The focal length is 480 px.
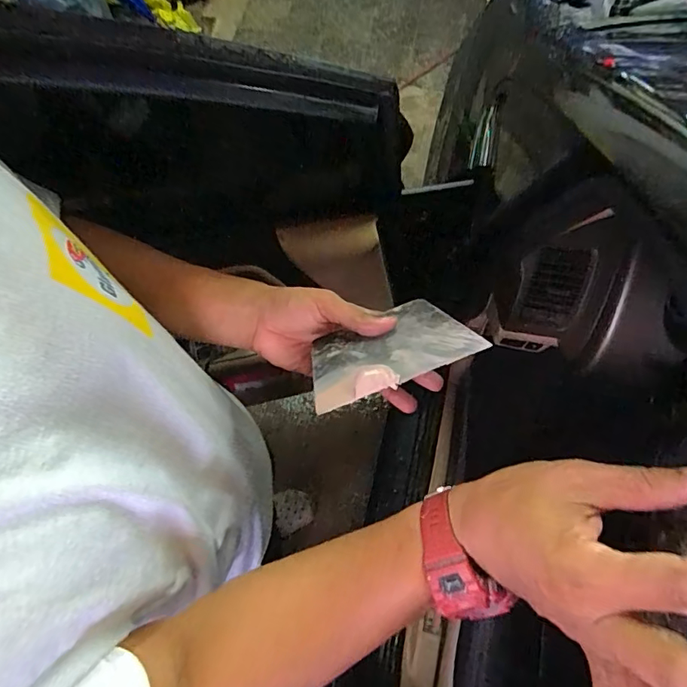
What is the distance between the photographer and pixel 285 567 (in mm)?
337

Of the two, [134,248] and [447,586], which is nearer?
[447,586]

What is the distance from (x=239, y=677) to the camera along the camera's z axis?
29.2 cm

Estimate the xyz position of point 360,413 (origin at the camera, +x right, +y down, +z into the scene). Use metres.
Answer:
(0.054, 0.223, 1.538)

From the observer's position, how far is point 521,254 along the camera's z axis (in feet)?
2.246

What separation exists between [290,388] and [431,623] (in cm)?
55.3

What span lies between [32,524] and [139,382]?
120 mm

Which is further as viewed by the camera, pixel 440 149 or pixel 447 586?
pixel 440 149

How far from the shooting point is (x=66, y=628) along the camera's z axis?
231 mm

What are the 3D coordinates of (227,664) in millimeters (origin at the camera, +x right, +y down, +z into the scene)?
(-72, 198, 297)

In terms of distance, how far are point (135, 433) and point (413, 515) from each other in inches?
7.78

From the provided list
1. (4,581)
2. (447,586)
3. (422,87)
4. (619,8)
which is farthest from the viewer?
(422,87)

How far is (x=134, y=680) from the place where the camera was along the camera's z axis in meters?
0.268

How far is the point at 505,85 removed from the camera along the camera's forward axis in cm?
74.0

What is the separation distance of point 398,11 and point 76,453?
2421 mm

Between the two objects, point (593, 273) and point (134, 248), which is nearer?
point (134, 248)

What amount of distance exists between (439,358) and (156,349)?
8.59 inches

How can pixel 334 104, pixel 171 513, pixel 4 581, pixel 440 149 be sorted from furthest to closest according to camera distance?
pixel 440 149, pixel 334 104, pixel 171 513, pixel 4 581

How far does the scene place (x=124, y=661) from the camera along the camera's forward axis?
0.274 meters

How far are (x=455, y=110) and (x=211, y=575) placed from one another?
5.553ft

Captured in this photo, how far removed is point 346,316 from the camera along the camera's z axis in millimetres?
424

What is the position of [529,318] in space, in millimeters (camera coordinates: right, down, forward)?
(276, -37, 712)

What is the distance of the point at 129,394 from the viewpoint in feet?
1.051
